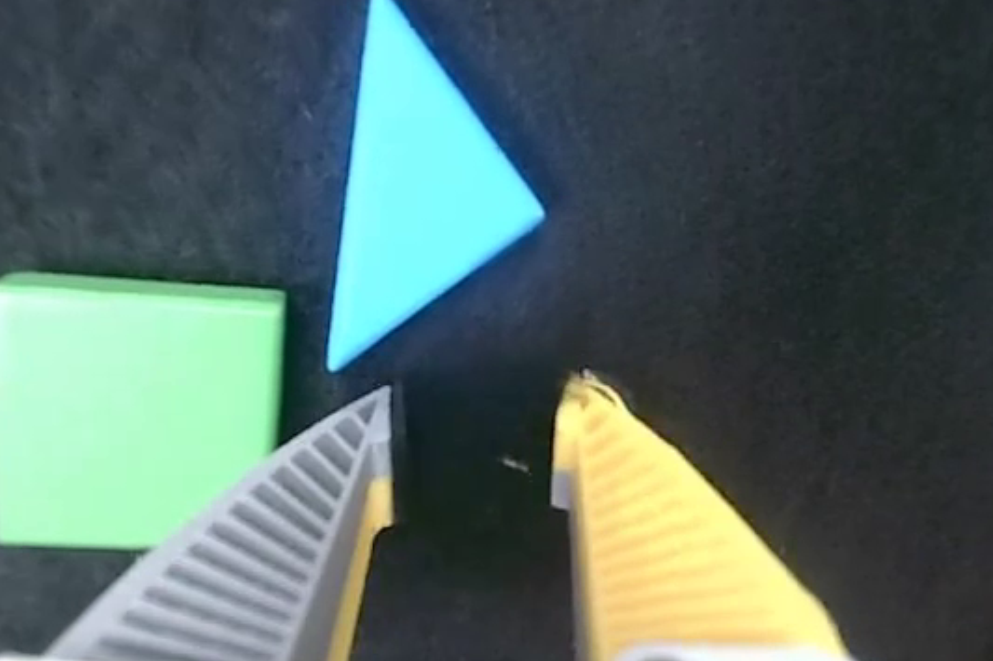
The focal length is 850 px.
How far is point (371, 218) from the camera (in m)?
0.105
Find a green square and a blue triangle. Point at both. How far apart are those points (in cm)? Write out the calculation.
Green square: at (136, 388), depth: about 10.8 cm
Blue triangle: at (438, 202), depth: about 10.4 cm
Gap in the image plane: about 4.5 cm
Depth gap = 10.8 - 10.4 = 0.4 cm
Straight-line distance = sqrt(gap in the image plane^2 + depth gap^2) = sqrt(4.5^2 + 0.4^2) = 4.5 cm
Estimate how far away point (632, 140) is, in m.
0.112
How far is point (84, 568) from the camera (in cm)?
12.2
